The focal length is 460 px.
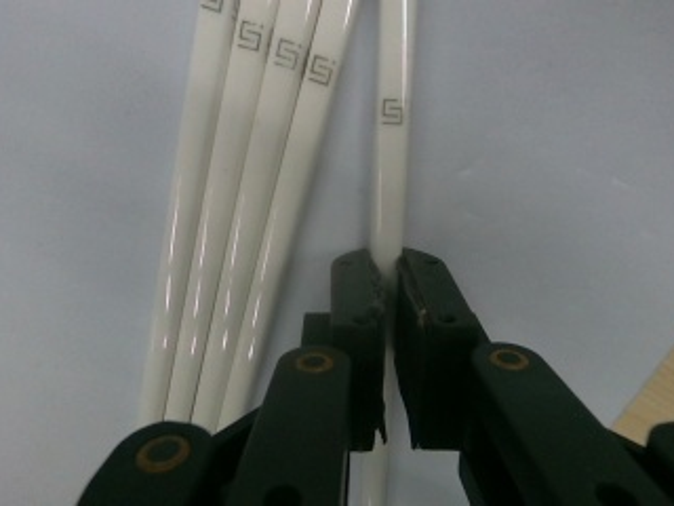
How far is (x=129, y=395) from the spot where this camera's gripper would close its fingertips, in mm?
68

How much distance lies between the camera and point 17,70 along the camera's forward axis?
94mm

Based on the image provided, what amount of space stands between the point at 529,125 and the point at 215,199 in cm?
6.8

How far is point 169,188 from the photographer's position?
0.329 feet

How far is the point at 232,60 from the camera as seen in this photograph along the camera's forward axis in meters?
0.087

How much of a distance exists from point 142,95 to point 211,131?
1.8 centimetres

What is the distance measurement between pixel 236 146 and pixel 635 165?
85 mm

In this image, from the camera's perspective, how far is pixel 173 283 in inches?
4.03

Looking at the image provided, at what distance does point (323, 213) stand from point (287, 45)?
0.034 metres

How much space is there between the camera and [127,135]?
9.8 cm

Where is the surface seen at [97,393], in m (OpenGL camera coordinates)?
(-0.061, -0.036, -0.116)

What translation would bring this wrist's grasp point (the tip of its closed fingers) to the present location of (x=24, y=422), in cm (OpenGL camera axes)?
(-9.1, -3.6, -0.7)

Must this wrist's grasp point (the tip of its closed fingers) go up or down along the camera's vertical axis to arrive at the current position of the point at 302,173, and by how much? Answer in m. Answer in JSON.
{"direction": "up", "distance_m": 0.025}

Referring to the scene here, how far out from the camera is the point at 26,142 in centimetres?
9.9

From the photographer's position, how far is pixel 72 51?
93 mm

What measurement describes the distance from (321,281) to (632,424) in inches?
4.31

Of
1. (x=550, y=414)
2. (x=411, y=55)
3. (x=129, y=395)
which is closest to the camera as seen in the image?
(x=550, y=414)

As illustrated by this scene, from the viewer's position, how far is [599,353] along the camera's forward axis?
0.363 ft

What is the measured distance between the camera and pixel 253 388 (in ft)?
0.366

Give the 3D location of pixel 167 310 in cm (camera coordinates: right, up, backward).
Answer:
(-3.9, -1.3, -10.5)

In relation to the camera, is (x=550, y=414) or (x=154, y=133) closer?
(x=550, y=414)

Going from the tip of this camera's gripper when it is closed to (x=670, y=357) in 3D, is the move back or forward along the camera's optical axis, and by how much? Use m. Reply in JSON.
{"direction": "forward", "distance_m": 0.019}

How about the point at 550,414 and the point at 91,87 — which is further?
the point at 91,87

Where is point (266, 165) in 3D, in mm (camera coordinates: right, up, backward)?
(-14, 18, -93)

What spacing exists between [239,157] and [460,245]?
0.052 meters

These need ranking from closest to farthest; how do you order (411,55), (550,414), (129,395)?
(550,414) < (411,55) < (129,395)
